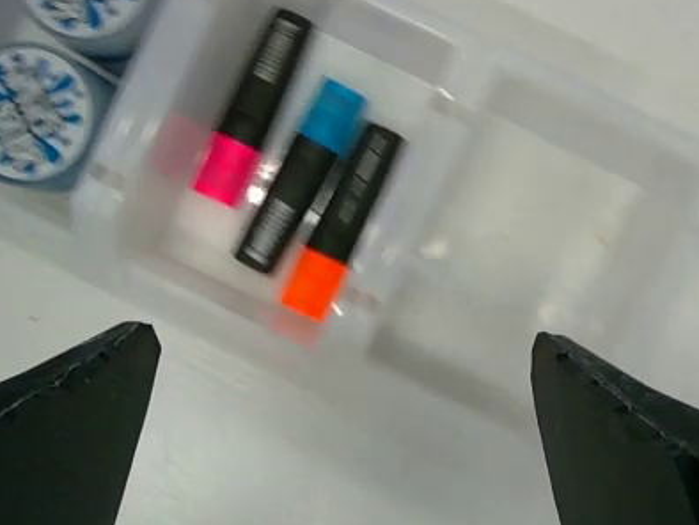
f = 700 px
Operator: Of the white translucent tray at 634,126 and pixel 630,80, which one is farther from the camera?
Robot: pixel 630,80
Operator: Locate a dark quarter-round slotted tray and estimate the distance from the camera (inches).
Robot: Not in the image.
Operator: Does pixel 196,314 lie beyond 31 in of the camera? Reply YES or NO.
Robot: NO.
